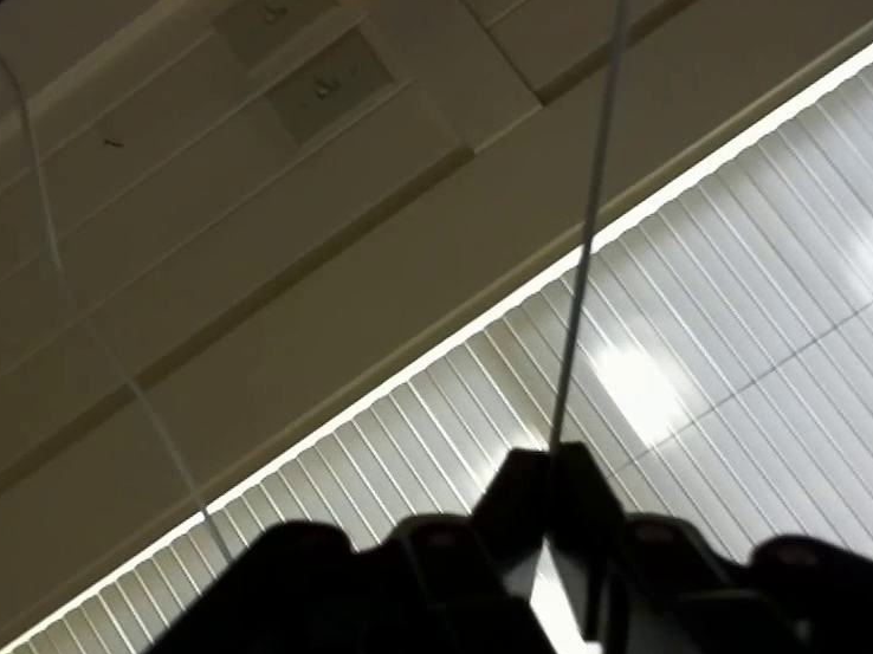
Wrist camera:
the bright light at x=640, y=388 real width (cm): 5.1
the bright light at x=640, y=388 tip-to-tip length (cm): 9.0
